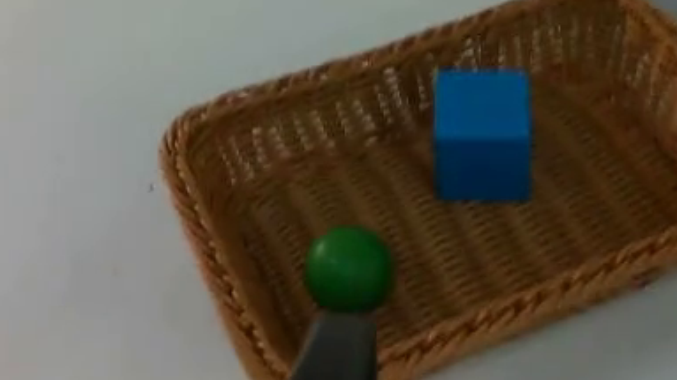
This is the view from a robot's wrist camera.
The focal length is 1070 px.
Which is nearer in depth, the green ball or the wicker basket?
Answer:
green ball
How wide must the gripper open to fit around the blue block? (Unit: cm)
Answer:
5.0
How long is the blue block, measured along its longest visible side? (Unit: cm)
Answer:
7.1
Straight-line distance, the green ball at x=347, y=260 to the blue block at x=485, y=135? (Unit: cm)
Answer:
9.9
